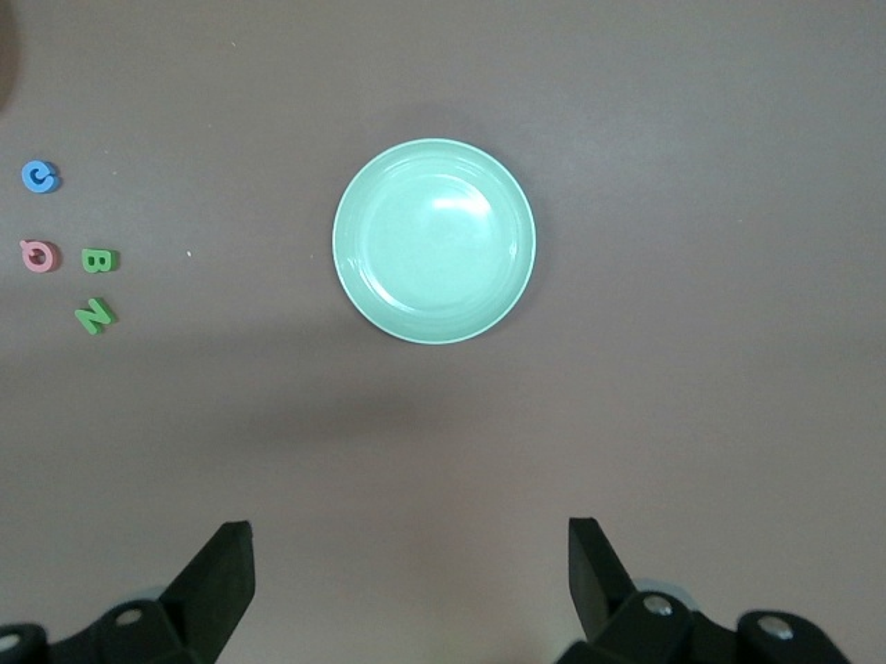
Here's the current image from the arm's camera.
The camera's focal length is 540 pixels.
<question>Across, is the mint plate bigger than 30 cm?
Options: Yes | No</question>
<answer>No</answer>
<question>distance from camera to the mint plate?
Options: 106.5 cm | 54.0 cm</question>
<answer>54.0 cm</answer>
